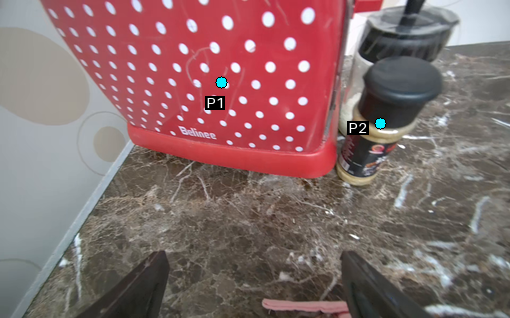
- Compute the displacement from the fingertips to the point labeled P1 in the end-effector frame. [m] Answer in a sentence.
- Measured from the fingertips in the gripper frame, the point labeled P1 lies 0.024 meters left, 0.075 meters up and 0.080 meters forward.
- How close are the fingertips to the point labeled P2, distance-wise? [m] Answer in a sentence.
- The distance separating the point labeled P2 from the fingertips is 0.114 meters.
